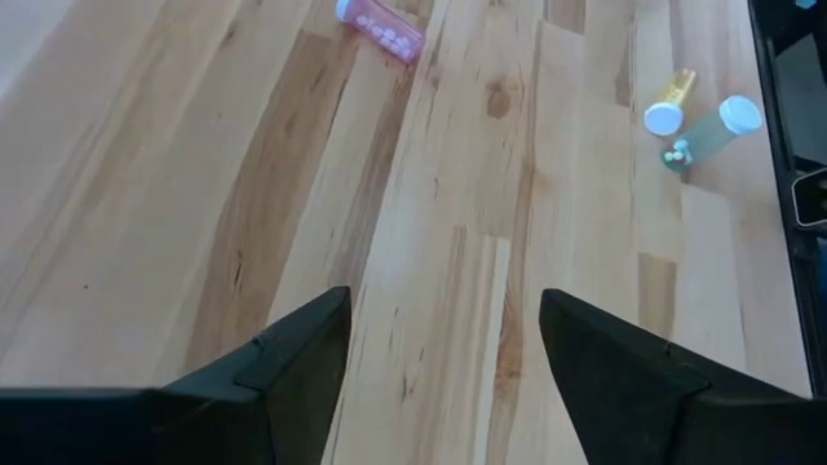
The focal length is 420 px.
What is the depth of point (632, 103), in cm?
34.5
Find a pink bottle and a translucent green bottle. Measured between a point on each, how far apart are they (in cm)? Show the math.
Pink bottle: at (401, 47), depth ≈ 30.2 cm
Translucent green bottle: at (737, 120), depth ≈ 27.7 cm
Offset in the image plane ≈ 23.3 cm
Depth offset = 30.2 − 27.7 = 2.5 cm
Straight-line distance = √(offset in the image plane² + depth offset²) = √(23.3² + 2.5²) = 23.4 cm
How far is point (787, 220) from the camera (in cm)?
33.1
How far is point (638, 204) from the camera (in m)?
0.311
